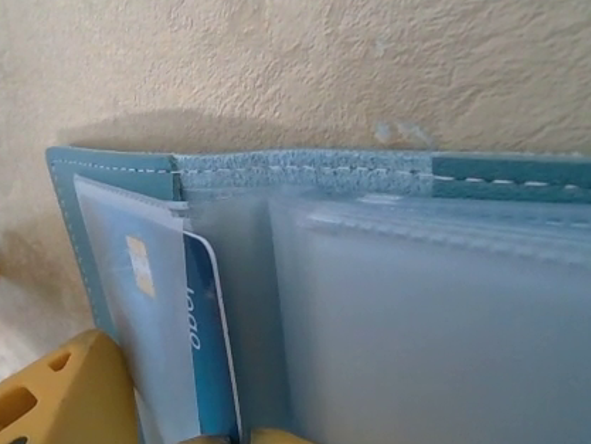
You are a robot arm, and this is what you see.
closer to camera (the spot at (x=7, y=368) vs the spot at (x=352, y=317))	The spot at (x=352, y=317).
distance camera to the dark blue credit card at (x=209, y=331)	3.5 inches.
z offset the spot at (x=75, y=217) from the spot at (x=306, y=98)	2.0 inches.
